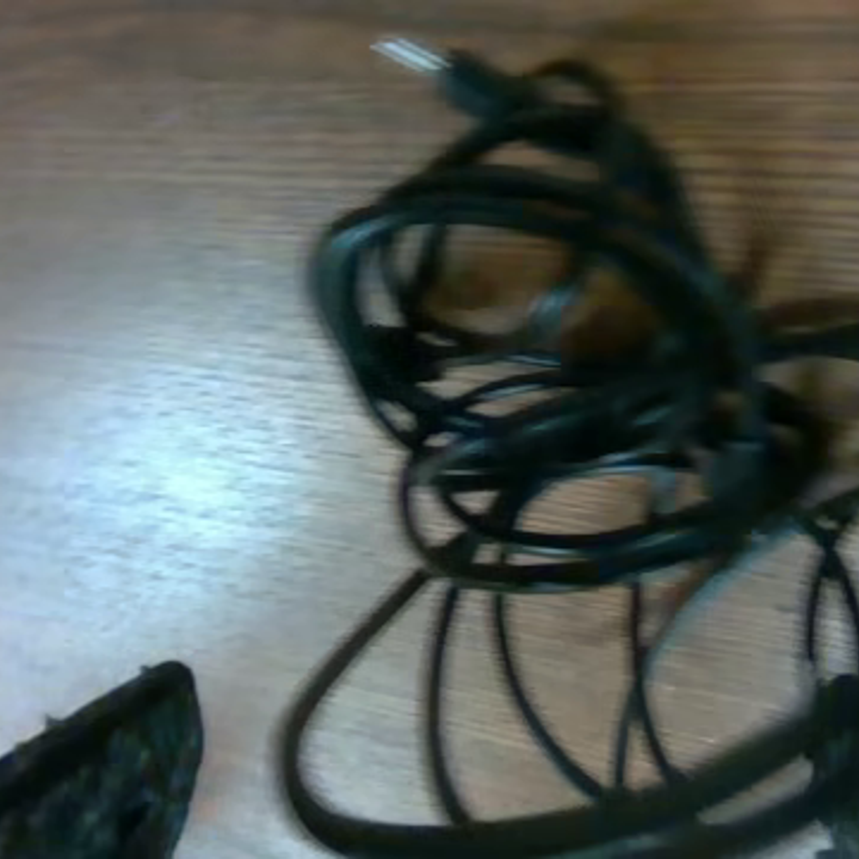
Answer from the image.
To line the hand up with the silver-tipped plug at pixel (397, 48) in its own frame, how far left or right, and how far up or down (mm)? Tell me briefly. Move 22 millimeters to the left and 75 millimeters up.
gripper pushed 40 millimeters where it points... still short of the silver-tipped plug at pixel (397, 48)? yes
